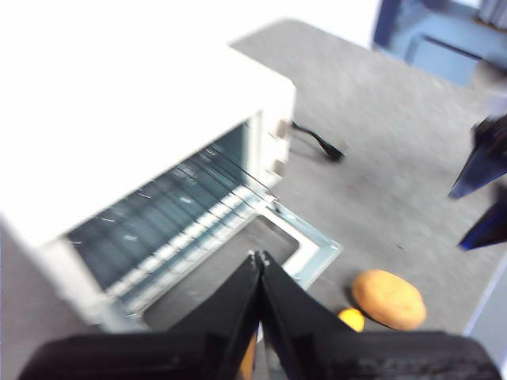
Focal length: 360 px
1. Does the potato near [388, 298] measure less than 1 inch from side to side? (yes/no)
no
2. Estimate how far from the lens the oven near [158, 118] is. Roughly is fine.
Its depth is about 17 inches.
